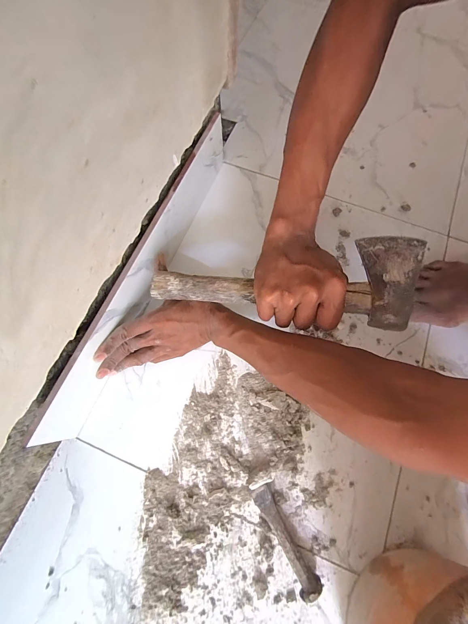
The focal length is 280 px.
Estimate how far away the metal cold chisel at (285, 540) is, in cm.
32.6
